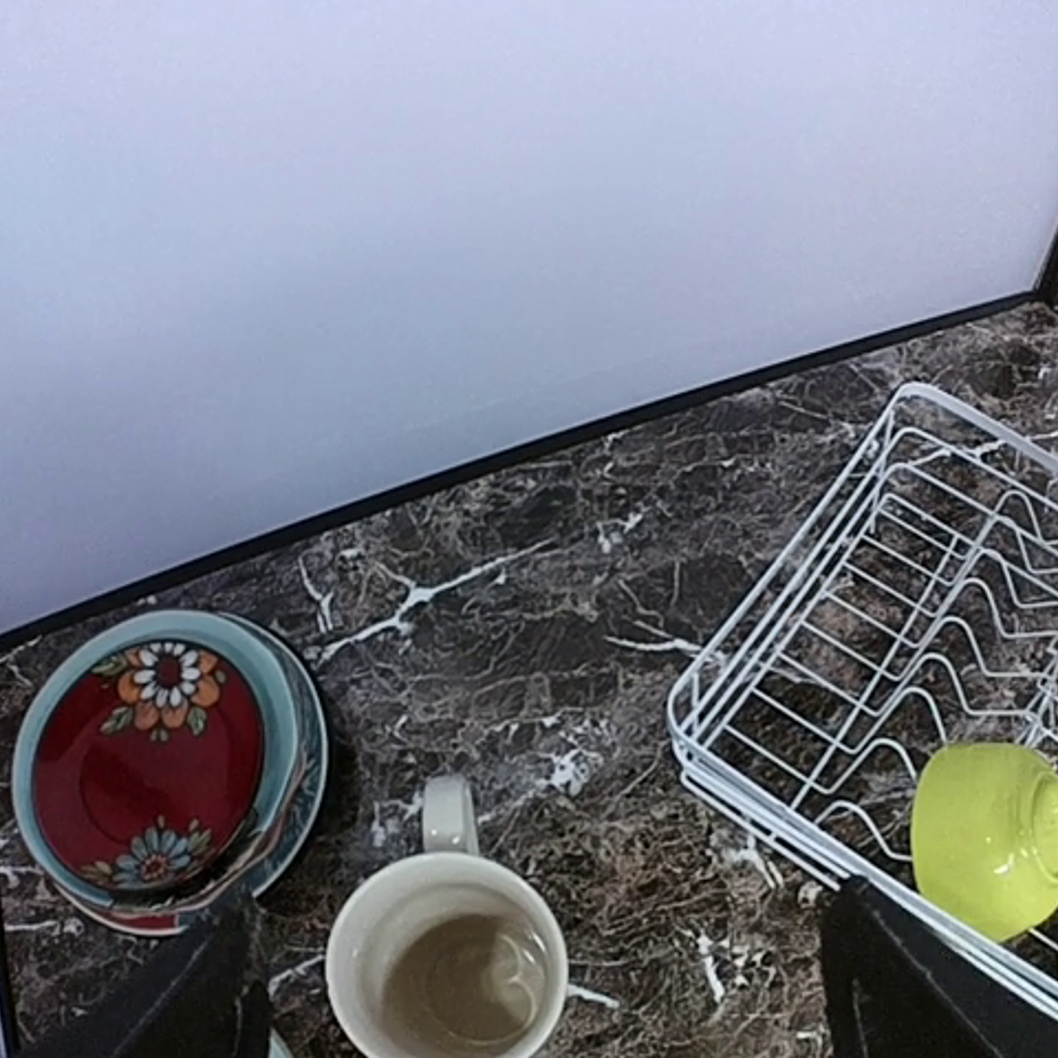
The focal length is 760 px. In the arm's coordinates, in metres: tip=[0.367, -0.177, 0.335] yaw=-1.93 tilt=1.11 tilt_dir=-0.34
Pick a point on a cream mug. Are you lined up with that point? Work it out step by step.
Cream mug: pixel (448, 957)
Going straight down, the gripper lands at: (576, 1025)
Offset right in the picture: about -0.068 m
Offset up in the picture: about 0.039 m
Picture right, in the arm's axes = (cos(yaw), sin(yaw)) = (cos(-1.93), sin(-1.93)) = (-0.352, -0.936)
Picture up, in the arm's axes = (-sin(yaw), cos(yaw)) = (0.936, -0.352)
Move = offset right * picture right + offset up * picture up = -0.068 * (-0.352, -0.936) + 0.039 * (0.936, -0.352) = (0.060, 0.050) m
New position = tip + move = (0.367, -0.177) + (0.060, 0.050) = (0.427, -0.127) m
Length of the move = sqrt(0.060^2 + 0.050^2) = 0.078 m
Lined up (within 0.02 m)? 0.078 >= 0.02, so no
